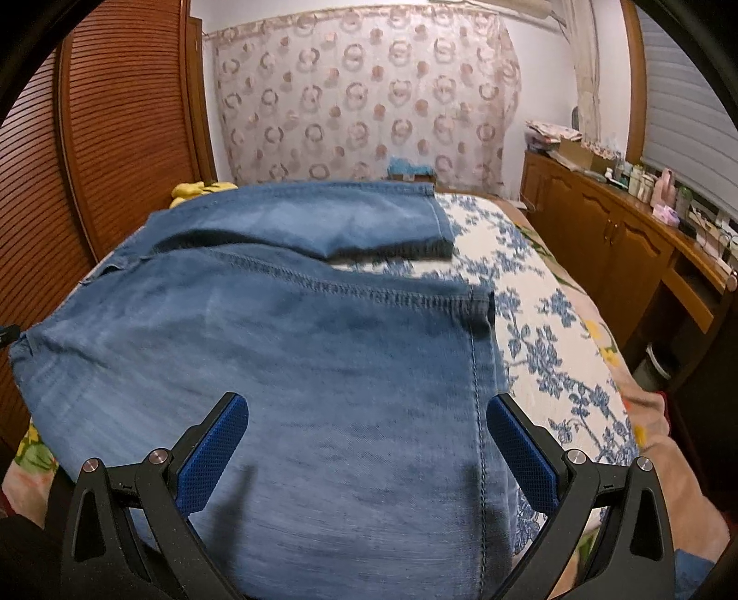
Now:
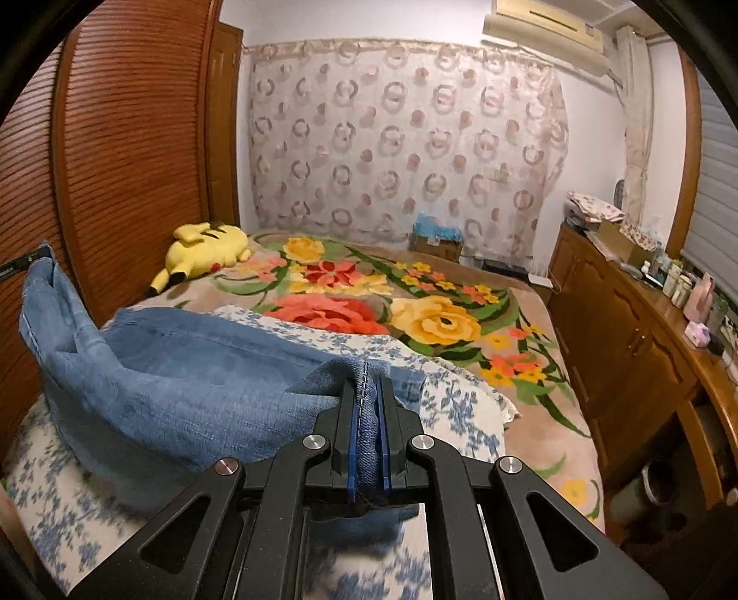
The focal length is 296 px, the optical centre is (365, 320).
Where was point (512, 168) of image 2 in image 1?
[471, 105]
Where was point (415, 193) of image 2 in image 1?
[384, 139]
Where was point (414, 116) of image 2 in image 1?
[374, 71]
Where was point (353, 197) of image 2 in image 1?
[327, 151]
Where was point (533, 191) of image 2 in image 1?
[494, 123]
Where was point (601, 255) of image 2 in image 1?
[565, 167]
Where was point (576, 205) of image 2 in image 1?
[536, 131]
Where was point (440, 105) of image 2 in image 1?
[397, 58]
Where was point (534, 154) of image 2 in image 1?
[490, 91]
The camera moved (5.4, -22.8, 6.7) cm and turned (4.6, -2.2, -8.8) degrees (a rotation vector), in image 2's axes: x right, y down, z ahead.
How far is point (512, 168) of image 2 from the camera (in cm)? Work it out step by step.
Same point in image 1: (471, 105)
Lens distortion: too large to triangulate
Depth by eye ≈ 146.6 cm
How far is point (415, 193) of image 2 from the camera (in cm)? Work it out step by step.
Same point in image 1: (384, 139)
Lens distortion: too large to triangulate
Depth by eye ≈ 172.4 cm
